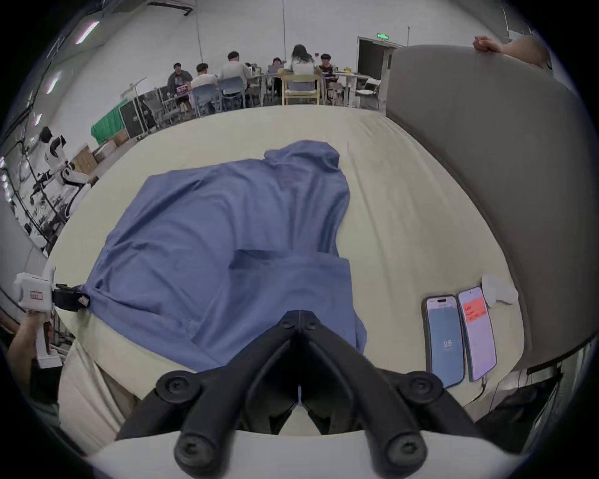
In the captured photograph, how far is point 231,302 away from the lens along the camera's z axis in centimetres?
22.4

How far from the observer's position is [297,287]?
9.51 inches

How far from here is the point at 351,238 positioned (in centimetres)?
30.3

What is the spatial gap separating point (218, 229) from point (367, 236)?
276 mm

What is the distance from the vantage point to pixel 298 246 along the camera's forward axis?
0.947 feet

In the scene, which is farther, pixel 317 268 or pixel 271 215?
pixel 271 215

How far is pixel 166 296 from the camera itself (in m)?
0.229

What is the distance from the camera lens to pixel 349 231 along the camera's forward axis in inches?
12.27

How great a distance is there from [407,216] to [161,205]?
23.19 inches

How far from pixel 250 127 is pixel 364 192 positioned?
0.615 meters

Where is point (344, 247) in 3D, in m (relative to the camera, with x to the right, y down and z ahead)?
(0.077, 0.012, 0.293)

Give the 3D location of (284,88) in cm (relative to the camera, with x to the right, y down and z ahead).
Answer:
(-22.7, -226.7, 201.9)

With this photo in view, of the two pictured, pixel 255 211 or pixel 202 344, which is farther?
pixel 255 211

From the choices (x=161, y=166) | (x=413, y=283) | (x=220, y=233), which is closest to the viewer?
(x=413, y=283)

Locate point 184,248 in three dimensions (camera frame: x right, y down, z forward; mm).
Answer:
(-215, 15, 290)

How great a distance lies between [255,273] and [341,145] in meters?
0.494

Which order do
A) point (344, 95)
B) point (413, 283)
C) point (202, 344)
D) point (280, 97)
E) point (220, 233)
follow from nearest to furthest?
point (202, 344), point (413, 283), point (220, 233), point (344, 95), point (280, 97)

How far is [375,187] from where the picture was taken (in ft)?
1.280

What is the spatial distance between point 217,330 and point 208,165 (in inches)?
18.92

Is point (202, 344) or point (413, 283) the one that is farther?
point (413, 283)

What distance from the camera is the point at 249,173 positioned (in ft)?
1.392

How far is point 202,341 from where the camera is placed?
0.635ft

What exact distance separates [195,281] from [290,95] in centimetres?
284.6
